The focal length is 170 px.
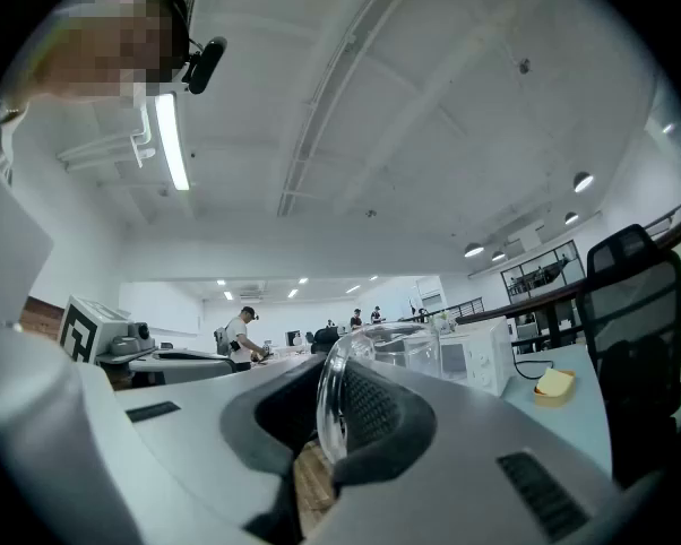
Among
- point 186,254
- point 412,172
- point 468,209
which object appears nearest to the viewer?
point 186,254

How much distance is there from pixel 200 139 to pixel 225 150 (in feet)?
1.223

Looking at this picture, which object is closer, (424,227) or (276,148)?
(276,148)

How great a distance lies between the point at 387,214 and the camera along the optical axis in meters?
3.981

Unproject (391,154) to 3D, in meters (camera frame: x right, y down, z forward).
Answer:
(0.866, -1.971, 2.444)

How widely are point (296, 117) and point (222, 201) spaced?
1.941m

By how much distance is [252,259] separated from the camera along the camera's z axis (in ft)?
9.177

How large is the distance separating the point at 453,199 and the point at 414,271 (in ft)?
7.196

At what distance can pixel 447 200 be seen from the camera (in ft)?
12.370

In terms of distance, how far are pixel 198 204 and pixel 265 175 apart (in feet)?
4.570

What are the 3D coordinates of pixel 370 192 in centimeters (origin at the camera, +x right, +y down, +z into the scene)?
(61.0, -161.3, 323.3)

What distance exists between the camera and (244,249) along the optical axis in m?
2.772

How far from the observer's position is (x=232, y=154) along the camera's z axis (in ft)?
5.987

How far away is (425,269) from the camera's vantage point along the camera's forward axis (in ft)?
15.583

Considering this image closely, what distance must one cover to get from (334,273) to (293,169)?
203.5cm

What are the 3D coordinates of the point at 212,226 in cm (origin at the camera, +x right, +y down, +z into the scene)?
(-229.5, -80.9, 257.0)

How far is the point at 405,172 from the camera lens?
285.3 cm

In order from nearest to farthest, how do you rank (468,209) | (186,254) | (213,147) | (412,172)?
(213,147)
(186,254)
(412,172)
(468,209)

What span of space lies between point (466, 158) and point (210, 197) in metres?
4.880

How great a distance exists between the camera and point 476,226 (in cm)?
489.9

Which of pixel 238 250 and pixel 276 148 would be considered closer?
pixel 276 148

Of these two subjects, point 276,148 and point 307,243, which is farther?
point 307,243

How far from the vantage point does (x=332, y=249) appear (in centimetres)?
353.9
